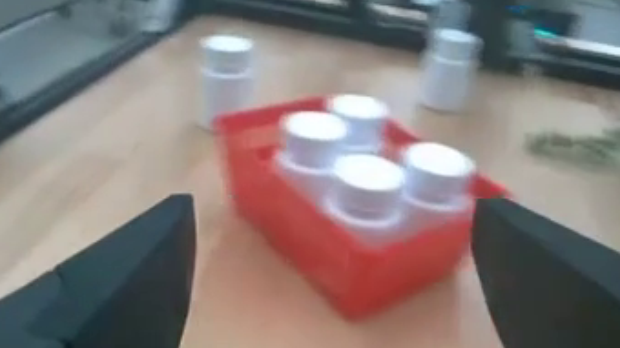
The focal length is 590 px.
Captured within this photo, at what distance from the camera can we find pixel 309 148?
1.058 feet

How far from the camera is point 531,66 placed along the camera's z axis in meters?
0.670

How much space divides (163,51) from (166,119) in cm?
15.8

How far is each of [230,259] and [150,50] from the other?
1.139ft

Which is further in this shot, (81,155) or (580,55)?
(580,55)

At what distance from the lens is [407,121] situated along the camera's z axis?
52.8 cm

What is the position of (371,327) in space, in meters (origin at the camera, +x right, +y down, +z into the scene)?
(0.031, 0.078, 0.309)

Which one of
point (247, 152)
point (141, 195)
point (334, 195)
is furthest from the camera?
point (141, 195)

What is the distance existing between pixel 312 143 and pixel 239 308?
0.095 metres

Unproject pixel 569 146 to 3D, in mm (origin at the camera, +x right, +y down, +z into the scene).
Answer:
(223, -24, 514)

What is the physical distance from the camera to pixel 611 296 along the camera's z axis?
0.232ft

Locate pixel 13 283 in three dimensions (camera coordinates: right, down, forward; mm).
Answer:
(-152, 56, 298)

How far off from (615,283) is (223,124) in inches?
11.93

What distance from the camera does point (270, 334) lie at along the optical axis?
0.294 m

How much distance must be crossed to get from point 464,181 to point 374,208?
5.3 cm

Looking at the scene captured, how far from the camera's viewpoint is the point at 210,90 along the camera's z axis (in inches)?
17.75

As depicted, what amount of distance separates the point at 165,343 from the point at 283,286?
0.239m

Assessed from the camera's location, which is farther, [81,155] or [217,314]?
[81,155]

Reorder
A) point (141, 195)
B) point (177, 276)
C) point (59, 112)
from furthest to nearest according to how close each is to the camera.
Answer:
1. point (59, 112)
2. point (141, 195)
3. point (177, 276)

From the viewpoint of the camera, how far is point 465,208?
0.319 m

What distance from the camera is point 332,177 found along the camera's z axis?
0.988ft

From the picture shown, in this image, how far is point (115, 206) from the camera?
0.366m

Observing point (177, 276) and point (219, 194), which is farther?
point (219, 194)
